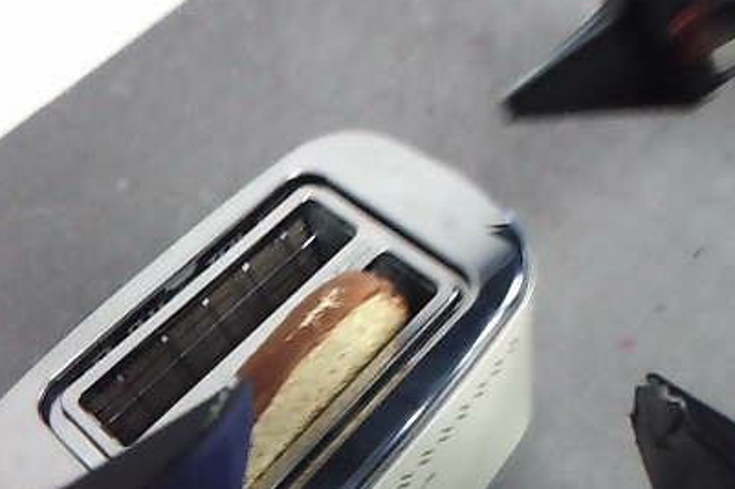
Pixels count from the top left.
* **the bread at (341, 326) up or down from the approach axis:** Down.
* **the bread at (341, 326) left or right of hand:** Left.
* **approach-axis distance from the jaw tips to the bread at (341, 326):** 0.185m.
